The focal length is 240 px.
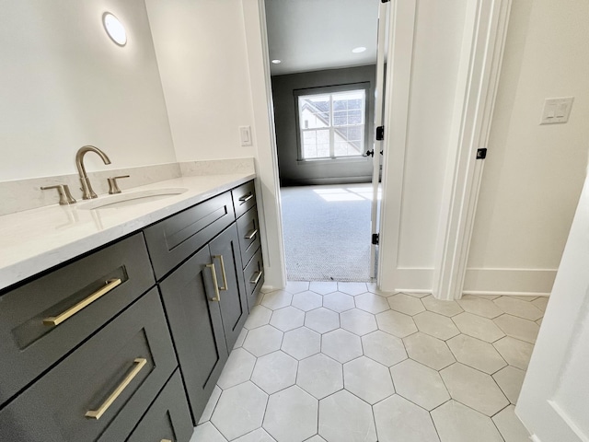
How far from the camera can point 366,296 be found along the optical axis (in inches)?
64.1

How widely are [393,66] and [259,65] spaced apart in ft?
2.44

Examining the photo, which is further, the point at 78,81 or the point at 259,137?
the point at 259,137

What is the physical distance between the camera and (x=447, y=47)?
4.03 ft

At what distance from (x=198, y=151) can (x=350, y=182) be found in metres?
5.03

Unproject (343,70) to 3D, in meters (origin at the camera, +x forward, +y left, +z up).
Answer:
(5.32, -1.11, 3.38)

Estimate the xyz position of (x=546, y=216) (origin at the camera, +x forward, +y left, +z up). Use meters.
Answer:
(1.40, -1.49, 0.02)

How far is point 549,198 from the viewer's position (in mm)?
1364

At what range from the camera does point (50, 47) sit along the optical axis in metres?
0.96

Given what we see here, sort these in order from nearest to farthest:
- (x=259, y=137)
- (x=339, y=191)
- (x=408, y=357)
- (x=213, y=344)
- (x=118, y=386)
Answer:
(x=118, y=386) → (x=213, y=344) → (x=408, y=357) → (x=259, y=137) → (x=339, y=191)

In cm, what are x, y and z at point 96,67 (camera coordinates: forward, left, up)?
(114, 95, 74)

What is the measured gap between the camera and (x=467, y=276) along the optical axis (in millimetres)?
1570

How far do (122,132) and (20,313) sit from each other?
1206 millimetres

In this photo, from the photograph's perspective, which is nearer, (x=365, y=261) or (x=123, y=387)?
(x=123, y=387)

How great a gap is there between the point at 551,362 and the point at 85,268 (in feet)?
4.25

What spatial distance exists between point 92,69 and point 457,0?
180 centimetres

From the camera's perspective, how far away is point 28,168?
2.95ft

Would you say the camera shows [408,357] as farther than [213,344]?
Yes

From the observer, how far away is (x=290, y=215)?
12.0 feet

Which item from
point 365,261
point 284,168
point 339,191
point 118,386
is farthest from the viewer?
point 284,168

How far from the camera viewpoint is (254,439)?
86cm

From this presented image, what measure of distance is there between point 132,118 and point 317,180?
516 cm

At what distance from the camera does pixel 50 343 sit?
1.33ft
